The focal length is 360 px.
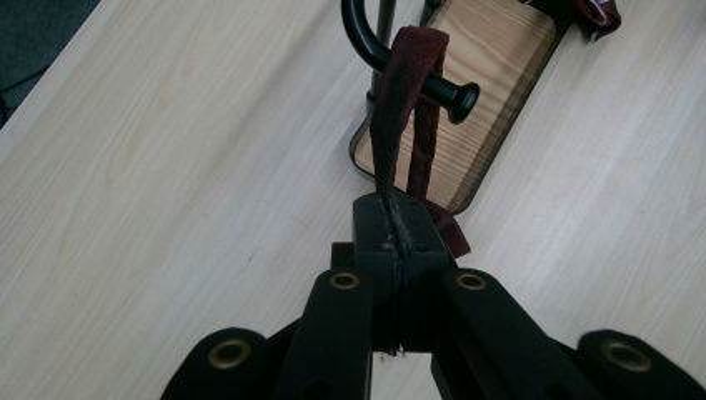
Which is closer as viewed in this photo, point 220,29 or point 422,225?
point 422,225

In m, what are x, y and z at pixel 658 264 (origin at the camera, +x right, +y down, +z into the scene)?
(0.239, 0.050, 0.278)

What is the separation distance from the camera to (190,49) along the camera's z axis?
32.2 centimetres

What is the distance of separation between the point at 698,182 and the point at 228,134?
1.261 ft

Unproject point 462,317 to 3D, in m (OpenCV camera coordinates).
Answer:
(0.020, 0.021, 0.064)

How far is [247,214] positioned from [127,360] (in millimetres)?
151

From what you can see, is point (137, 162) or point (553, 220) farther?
point (137, 162)

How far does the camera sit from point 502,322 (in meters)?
0.061

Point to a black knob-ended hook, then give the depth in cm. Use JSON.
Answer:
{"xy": [433, 87], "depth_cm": 8.7}

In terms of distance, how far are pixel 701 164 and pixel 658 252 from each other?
8.1 centimetres

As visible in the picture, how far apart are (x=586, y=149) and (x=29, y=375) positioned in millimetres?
488

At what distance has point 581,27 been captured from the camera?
306 millimetres

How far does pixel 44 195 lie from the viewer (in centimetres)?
31.0

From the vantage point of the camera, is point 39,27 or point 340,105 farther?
point 39,27

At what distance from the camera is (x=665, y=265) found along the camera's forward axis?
10.92 inches

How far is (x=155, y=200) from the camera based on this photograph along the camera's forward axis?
30.4cm

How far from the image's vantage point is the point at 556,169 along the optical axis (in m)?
0.292

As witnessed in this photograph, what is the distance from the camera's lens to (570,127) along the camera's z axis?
29.6 cm

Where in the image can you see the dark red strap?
(397,109)
